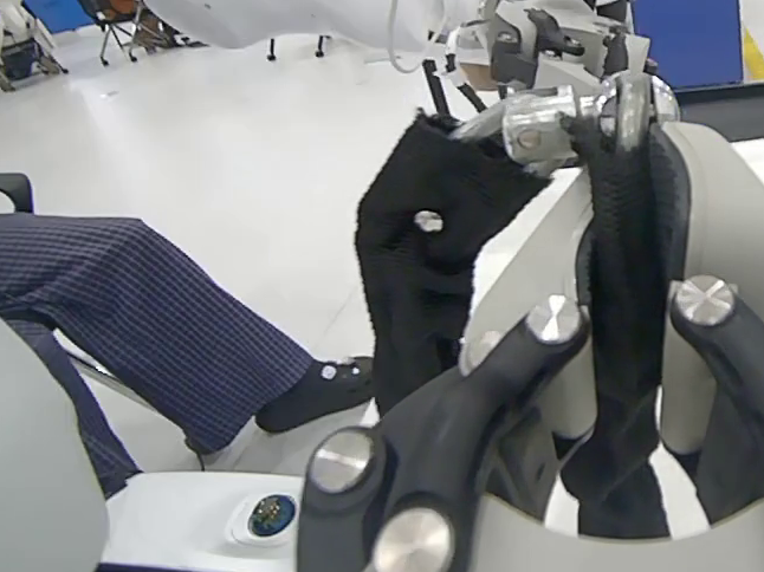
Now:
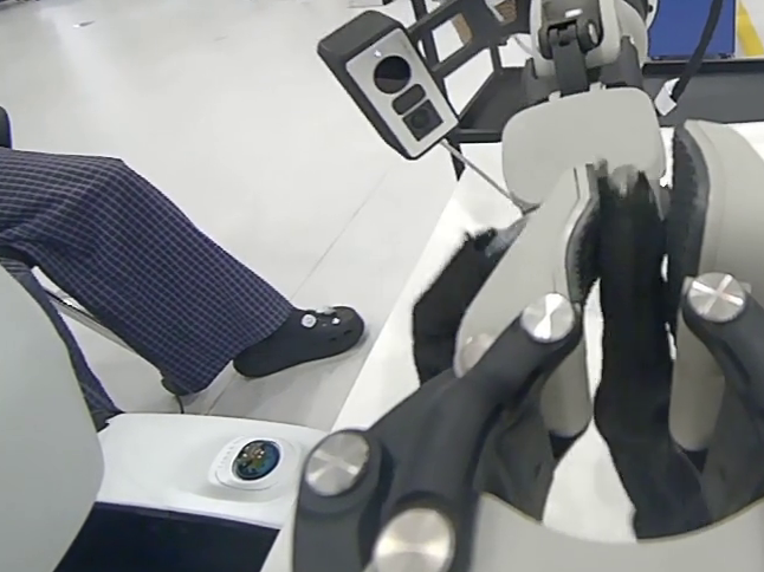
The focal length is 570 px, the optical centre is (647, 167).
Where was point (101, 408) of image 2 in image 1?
[120, 468]
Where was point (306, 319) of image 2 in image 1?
[326, 371]
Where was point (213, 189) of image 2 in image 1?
[235, 246]
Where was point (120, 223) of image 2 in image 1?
[138, 282]
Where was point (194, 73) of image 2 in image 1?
[217, 135]
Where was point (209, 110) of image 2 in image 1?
[232, 170]
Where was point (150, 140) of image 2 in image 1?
[175, 201]
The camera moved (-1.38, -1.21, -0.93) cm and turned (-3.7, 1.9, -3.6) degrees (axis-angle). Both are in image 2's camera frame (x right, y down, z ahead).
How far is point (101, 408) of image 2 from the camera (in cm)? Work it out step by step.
Same point in image 1: (120, 468)
Lens distortion: too large to triangulate
Depth by eye ~ 71.3 cm
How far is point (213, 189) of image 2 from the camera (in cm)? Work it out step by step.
Same point in image 1: (235, 246)
Lens distortion: too large to triangulate
Depth by eye ~ 154.9 cm
